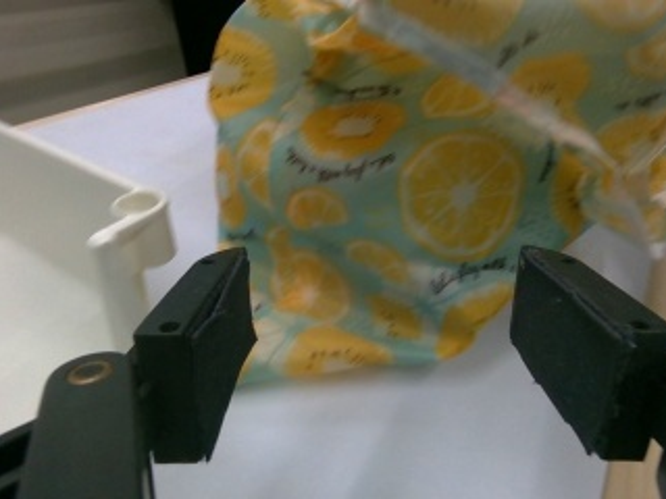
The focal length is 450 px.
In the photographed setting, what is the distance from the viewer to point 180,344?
7.0 cm

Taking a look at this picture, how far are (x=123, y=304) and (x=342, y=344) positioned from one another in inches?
3.40

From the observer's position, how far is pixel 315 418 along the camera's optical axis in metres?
0.191

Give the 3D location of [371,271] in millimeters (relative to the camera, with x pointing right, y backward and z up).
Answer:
(17, -200, -10)

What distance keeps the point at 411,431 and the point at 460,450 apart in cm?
2.1

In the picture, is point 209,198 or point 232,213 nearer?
point 232,213

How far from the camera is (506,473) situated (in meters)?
0.176

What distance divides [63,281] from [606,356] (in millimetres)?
261

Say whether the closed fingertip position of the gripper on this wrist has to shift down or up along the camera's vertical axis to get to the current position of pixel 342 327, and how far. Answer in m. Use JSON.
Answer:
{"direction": "down", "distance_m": 0.027}

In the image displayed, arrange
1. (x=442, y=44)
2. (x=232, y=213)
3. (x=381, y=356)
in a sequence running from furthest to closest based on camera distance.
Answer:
(x=232, y=213) > (x=381, y=356) > (x=442, y=44)

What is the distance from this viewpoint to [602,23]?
0.490ft

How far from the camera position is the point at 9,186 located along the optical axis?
0.239 meters

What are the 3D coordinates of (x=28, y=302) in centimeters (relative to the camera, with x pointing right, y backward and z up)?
(-15.9, -23.7, -2.8)

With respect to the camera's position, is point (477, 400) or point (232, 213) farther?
point (232, 213)

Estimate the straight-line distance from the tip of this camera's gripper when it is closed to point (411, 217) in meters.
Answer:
0.078

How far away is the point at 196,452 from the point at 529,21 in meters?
0.161

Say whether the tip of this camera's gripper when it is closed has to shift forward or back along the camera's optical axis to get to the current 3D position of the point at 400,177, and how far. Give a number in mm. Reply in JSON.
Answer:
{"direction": "forward", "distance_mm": 69}

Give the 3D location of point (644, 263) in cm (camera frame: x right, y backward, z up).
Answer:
(20.1, -28.7, -0.9)

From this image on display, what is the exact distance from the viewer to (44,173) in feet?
0.688

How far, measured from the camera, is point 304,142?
190mm

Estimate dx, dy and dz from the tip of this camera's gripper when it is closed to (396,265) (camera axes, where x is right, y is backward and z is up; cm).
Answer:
(1.6, -7.8, 0.1)

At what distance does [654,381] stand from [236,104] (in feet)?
0.651

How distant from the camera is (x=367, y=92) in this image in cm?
17.5

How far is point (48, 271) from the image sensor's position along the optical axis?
25.4 centimetres

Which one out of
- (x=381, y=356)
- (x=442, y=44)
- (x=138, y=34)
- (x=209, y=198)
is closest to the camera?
(x=442, y=44)

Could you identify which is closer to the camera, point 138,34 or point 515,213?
point 515,213

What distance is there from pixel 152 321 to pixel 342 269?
0.464 feet
